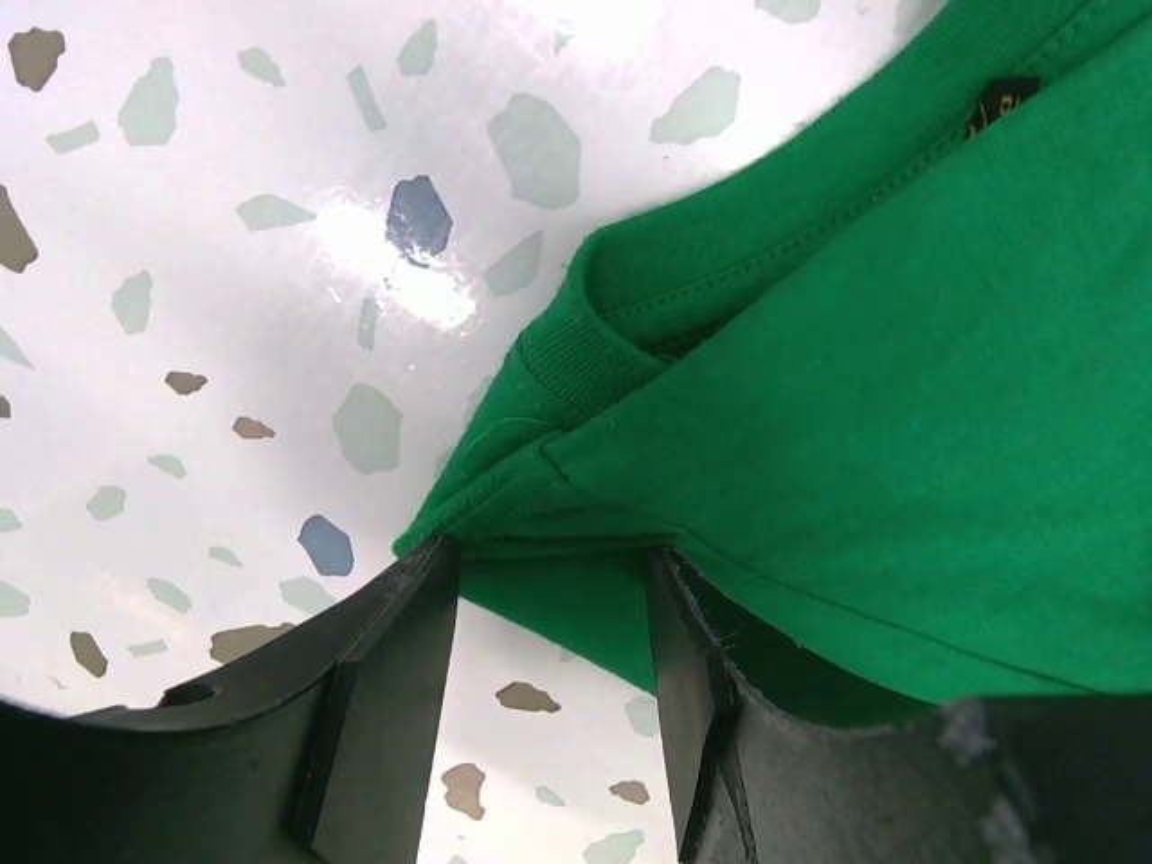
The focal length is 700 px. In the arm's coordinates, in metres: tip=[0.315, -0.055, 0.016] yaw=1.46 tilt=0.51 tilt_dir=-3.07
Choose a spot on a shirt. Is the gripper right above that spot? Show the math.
Shirt: pixel (864, 360)
Going straight down, the gripper lands at: (548, 553)
Offset right in the picture ≈ 0.059 m
Offset up in the picture ≈ 0.044 m
Picture right, in the arm's axes = (cos(yaw), sin(yaw)) = (cos(1.46), sin(1.46)) = (0.111, 0.994)
Picture up, in the arm's axes = (-sin(yaw), cos(yaw)) = (-0.994, 0.111)
Move = offset right × picture right + offset up × picture up = 0.059 × (0.111, 0.994) + 0.044 × (-0.994, 0.111) = (-0.037, 0.064) m
New position = tip + move = (0.315, -0.055) + (-0.037, 0.064) = (0.278, 0.009) m
Length of the move = √((-0.037)² + 0.064²) = 0.074 m
Lined up (within 0.02 m)? 0.074 ≥ 0.02, so no
